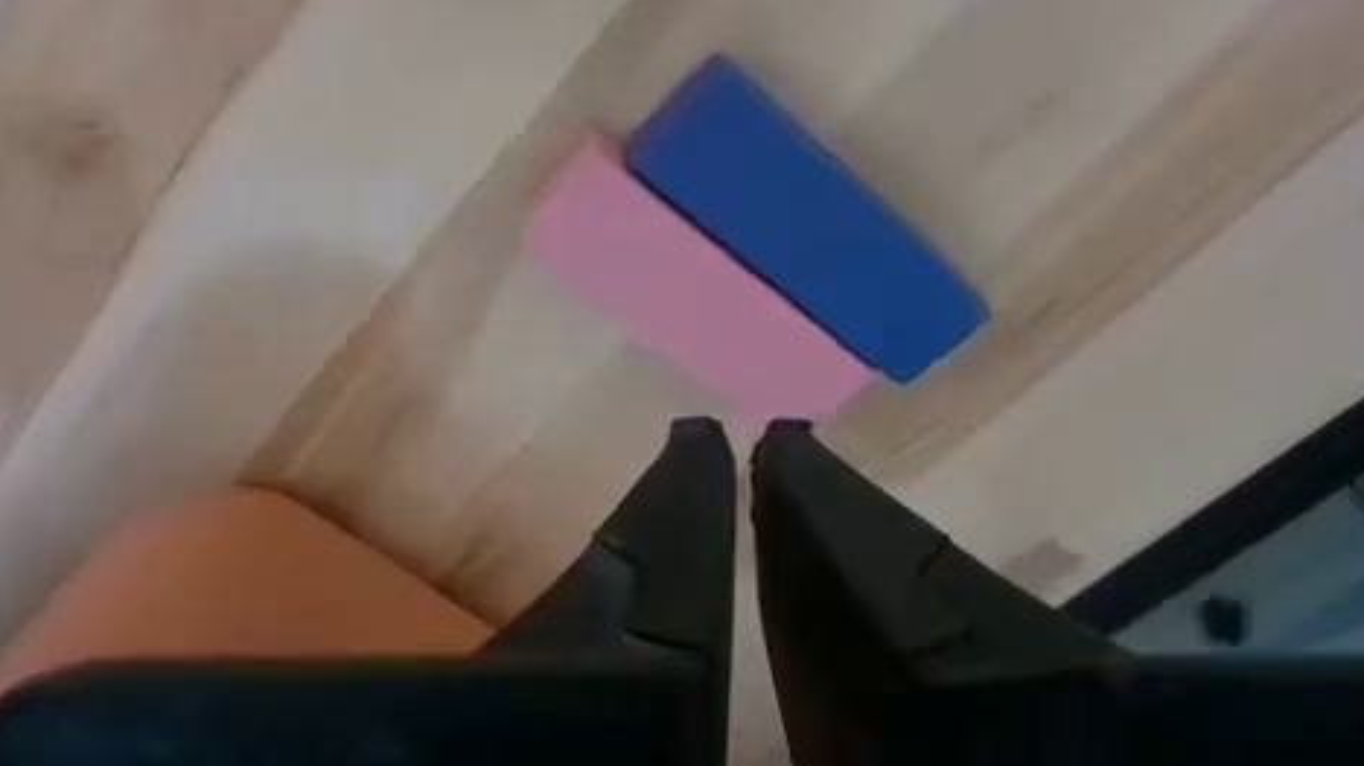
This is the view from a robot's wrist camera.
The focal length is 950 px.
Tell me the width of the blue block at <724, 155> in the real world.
Around 2.5 centimetres, I'd say.

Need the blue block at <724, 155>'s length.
7.6 centimetres, roughly.

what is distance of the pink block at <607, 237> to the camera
Its depth is about 18.0 centimetres.

